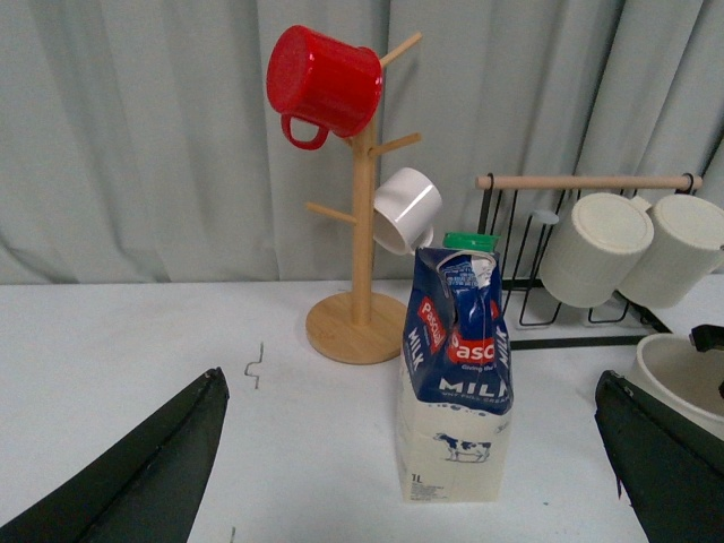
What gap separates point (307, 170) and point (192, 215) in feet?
0.49

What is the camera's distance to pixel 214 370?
0.10 meters

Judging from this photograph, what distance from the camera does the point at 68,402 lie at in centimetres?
42.3

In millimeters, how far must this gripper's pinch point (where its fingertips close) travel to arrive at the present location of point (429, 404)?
196

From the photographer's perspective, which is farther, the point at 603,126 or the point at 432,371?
the point at 603,126

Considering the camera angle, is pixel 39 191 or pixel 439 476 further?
pixel 39 191

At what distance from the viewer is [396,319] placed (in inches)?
20.56

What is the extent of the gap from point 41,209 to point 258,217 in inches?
9.75

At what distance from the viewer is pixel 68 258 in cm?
56.3

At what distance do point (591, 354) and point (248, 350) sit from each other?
0.38m

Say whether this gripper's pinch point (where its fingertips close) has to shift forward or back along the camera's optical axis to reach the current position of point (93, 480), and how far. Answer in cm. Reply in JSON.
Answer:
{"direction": "back", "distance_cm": 3.5}

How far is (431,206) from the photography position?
0.47 meters

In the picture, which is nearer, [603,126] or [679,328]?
[603,126]

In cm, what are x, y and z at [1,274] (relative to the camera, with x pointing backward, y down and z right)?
(-58.0, -0.6, -46.7)

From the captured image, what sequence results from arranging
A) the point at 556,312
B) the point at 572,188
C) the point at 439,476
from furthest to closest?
1. the point at 556,312
2. the point at 572,188
3. the point at 439,476

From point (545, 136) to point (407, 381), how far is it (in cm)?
34.1

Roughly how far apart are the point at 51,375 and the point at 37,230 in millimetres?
193

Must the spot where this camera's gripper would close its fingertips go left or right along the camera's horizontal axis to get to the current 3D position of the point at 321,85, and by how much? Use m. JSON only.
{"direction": "left", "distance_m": 0.038}

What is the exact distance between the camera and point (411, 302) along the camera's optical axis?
1.069ft

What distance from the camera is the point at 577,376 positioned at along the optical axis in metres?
0.47

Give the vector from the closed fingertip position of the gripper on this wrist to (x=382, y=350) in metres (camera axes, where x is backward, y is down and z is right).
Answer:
(-0.377, 0.054, 0.013)

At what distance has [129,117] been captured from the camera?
45.2cm

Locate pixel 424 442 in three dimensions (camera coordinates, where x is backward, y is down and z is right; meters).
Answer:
(-0.304, 0.111, 0.042)

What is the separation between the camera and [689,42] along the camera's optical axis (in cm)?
45.0

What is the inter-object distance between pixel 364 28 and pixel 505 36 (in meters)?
0.14

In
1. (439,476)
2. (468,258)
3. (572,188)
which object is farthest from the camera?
(572,188)

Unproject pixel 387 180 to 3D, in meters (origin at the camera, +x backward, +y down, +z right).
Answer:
(-0.509, -0.111, 0.029)
